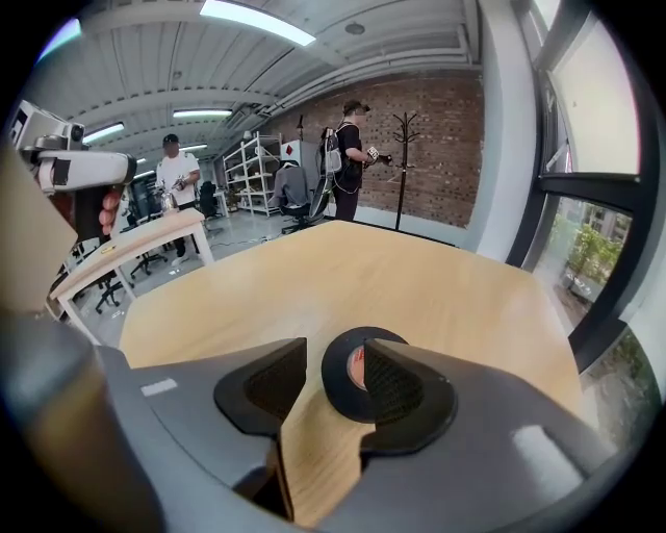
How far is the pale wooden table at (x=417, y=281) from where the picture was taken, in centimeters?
The camera is 23.9 centimeters from the pale wooden table at (x=417, y=281).
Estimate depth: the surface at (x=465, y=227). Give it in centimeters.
176.9 centimeters or so.
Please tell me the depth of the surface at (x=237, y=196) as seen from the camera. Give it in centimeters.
The depth is 489.1 centimeters.
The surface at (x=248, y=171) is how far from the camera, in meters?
Maybe 3.866 meters.
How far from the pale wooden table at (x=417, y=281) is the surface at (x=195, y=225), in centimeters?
About 100.2 centimeters, straight-line.
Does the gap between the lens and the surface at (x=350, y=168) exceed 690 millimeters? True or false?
true
